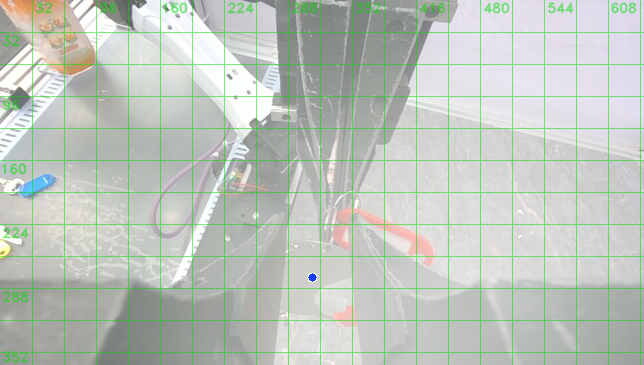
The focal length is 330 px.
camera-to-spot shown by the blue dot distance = 18.6 centimeters
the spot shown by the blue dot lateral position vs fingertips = left 0.3 centimeters
